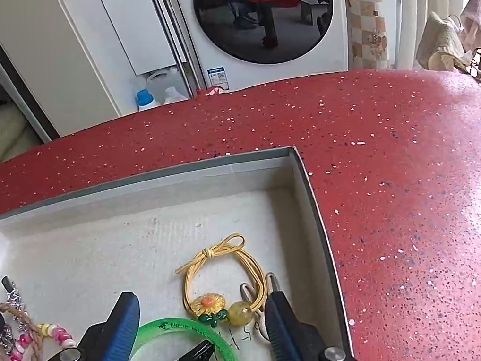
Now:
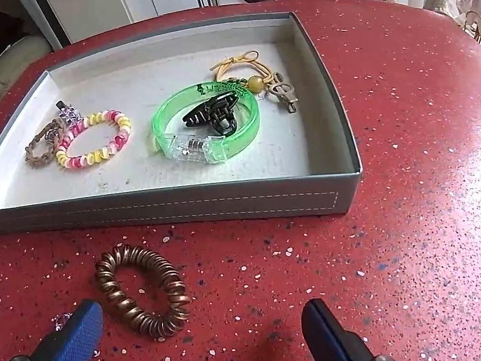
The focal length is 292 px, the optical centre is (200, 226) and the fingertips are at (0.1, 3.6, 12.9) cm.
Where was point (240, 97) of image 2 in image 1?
[218, 347]
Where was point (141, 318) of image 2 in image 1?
out of view
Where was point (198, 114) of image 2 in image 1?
out of view
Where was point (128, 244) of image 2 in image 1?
out of view
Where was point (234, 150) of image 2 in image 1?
out of view
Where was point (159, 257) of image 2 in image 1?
out of view
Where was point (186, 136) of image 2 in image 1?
out of view
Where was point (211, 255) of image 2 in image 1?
out of view
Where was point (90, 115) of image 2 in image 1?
[37, 323]
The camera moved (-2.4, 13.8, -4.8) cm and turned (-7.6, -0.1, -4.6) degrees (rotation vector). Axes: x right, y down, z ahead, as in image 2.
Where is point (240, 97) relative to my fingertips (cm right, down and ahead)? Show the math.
In image 1: (218, 347)
Lens distortion: too large to triangulate
Depth ≈ 19.6 cm
Right of the camera ≈ 2.9 cm
Down from the camera ≈ -9.4 cm
From the fingertips = (right, down, depth) - fingertips = (2.9, -9.4, 19.6) - (0.1, 3.6, 12.9) = (2.8, -13.0, 6.7) cm
Between the fingers? no
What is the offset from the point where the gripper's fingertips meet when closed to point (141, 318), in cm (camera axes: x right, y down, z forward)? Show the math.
In image 1: out of view, so can't triangulate
Depth ≈ 13.9 cm
Right of the camera ≈ -2.9 cm
Down from the camera ≈ 4.6 cm
From the fingertips = (right, down, depth) - fingertips = (-2.9, 4.6, 13.9) - (0.1, 3.6, 12.9) = (-3.0, 1.0, 1.0) cm
Between the fingers? maybe
